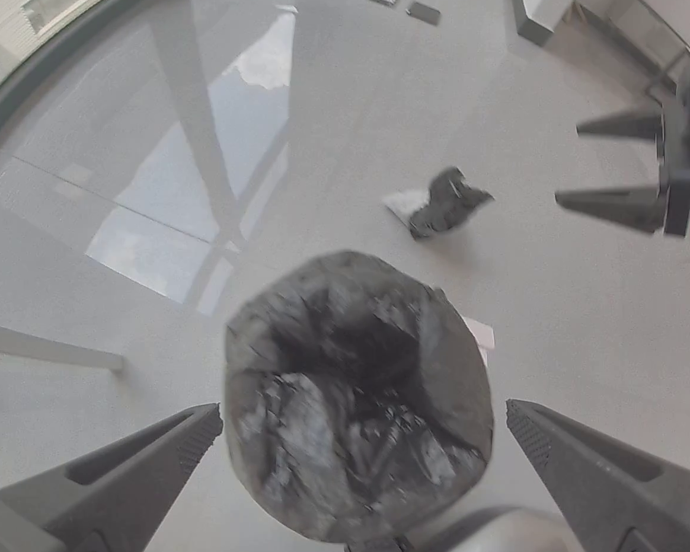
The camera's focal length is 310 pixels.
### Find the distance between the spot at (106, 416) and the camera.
Around 37.8 cm.

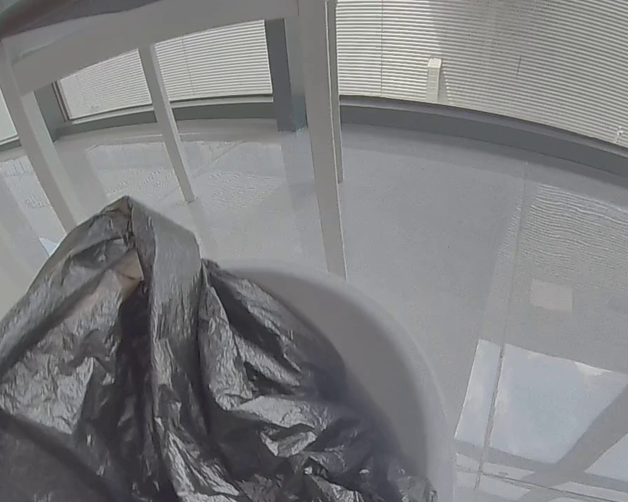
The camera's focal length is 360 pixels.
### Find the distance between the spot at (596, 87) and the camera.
Around 72.4 cm.

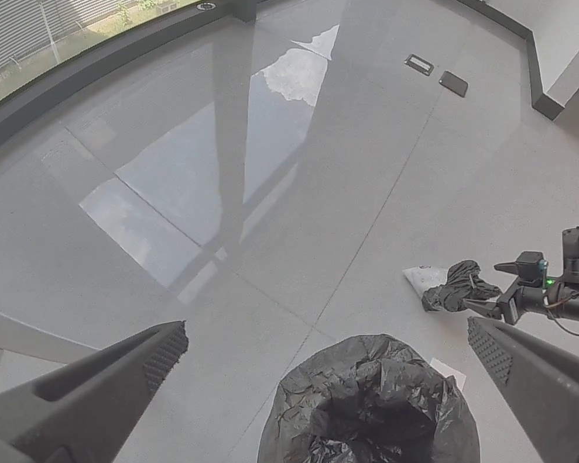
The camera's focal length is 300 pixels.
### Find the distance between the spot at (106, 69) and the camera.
Around 73.9 cm.

